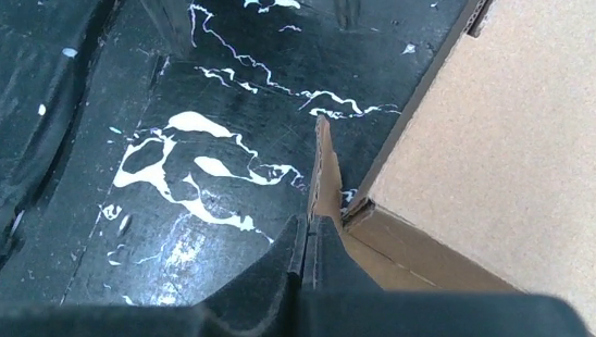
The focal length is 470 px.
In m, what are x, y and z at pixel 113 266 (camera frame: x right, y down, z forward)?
(-0.071, 0.038, 0.187)

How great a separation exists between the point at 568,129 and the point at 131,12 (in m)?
0.18

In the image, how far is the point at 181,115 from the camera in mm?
199

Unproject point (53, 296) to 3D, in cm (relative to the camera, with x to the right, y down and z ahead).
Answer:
(-9.5, 5.0, 19.1)

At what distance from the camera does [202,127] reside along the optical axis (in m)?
0.20

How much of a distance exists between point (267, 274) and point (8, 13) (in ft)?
0.61

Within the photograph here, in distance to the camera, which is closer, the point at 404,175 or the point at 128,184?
the point at 404,175

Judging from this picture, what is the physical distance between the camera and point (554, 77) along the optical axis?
0.454 feet

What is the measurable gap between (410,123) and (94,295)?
135 millimetres

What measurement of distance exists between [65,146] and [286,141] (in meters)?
0.09

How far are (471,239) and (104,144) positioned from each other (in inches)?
6.02

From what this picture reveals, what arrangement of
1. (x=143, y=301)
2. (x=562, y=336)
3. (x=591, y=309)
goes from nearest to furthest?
1. (x=562, y=336)
2. (x=591, y=309)
3. (x=143, y=301)

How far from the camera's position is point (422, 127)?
0.444ft

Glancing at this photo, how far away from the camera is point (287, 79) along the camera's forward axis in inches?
8.01

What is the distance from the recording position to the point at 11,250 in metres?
0.19

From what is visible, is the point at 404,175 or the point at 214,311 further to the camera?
the point at 404,175

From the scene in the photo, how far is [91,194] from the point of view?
0.20 m

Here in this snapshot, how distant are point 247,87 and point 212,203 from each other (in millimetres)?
51

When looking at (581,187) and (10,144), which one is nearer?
(581,187)

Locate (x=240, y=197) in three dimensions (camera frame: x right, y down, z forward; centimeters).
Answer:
(-2.3, 1.2, 19.3)

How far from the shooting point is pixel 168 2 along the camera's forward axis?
0.454 ft

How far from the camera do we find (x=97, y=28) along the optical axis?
21.3cm

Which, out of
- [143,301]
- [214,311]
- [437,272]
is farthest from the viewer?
[143,301]
